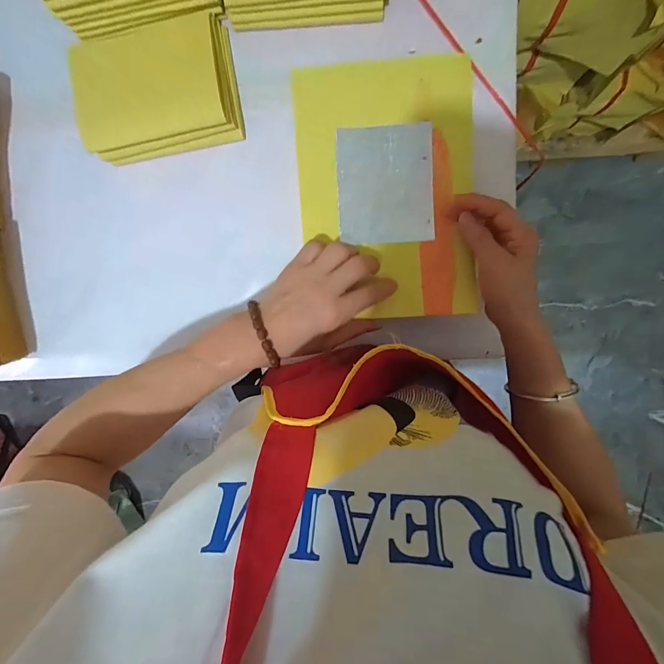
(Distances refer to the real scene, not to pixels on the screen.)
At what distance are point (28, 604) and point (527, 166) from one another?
1.474 m

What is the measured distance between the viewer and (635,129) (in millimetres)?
1082

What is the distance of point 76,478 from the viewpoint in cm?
28.6

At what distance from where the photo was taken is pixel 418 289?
1.092 ft

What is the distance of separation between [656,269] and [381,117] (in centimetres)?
142.4

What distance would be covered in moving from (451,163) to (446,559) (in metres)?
0.310

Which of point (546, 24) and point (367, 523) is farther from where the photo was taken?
point (546, 24)

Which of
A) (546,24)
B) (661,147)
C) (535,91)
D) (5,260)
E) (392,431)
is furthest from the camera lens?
(661,147)

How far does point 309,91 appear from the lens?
312 mm

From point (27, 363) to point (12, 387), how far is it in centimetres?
158.8

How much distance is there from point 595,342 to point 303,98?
143.0cm

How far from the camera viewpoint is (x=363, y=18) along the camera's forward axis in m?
0.376

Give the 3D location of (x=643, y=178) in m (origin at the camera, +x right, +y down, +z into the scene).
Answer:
(1.033, -0.510, 1.183)

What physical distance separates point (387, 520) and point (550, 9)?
762 millimetres

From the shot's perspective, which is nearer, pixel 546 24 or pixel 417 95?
pixel 417 95

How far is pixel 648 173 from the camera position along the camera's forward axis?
1.175m

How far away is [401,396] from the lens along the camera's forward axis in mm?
217

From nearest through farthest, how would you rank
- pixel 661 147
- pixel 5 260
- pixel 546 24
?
1. pixel 5 260
2. pixel 546 24
3. pixel 661 147

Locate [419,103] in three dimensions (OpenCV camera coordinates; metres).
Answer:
(0.078, -0.204, 0.318)

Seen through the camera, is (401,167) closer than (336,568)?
No

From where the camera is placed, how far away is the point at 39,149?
423 millimetres

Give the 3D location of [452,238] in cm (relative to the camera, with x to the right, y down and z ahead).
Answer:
(11.2, -8.6, 32.9)

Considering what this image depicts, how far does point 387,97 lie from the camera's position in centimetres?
31.9
